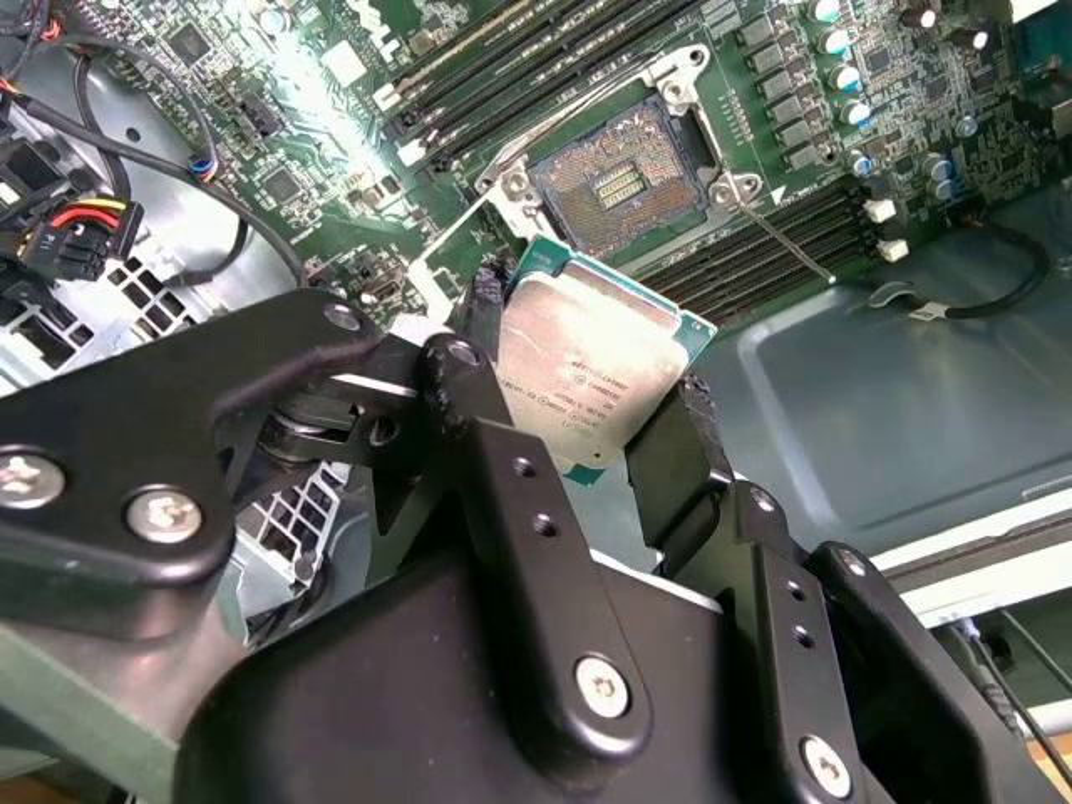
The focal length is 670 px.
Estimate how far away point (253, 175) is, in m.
0.276
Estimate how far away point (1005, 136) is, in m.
0.261
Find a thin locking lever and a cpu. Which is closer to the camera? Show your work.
Thin locking lever: at (789, 238), depth ~ 28.6 cm
Cpu: at (587, 379), depth ~ 14.8 cm
Depths: 14.8 < 28.6
Closer to the camera: cpu
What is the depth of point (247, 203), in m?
0.283
